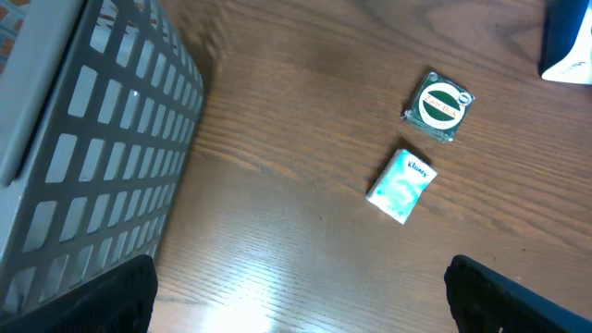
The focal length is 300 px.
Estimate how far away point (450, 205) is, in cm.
37.7
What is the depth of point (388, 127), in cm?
38.2
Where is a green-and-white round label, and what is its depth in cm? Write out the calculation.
Position in the image: (442, 101)
Edge pixels: (420, 95), (462, 116)
Size in pixels = sqrt((462 - 420)**2 + (116 - 95)**2) = 47 px
Physical size ~ 5.6 cm
Depth = focal length * physical size / size in pixels = 300 * 5.6 / 47 = 35.7 cm
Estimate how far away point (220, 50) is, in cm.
39.1
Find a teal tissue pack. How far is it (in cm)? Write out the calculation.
Position in the image: (408, 176)
Edge pixels: (384, 211), (419, 159)
Size in pixels = sqrt((419 - 384)**2 + (211 - 159)**2) = 63 px
Physical size ~ 7.4 cm
Depth = focal length * physical size / size in pixels = 300 * 7.4 / 63 = 35.2 cm
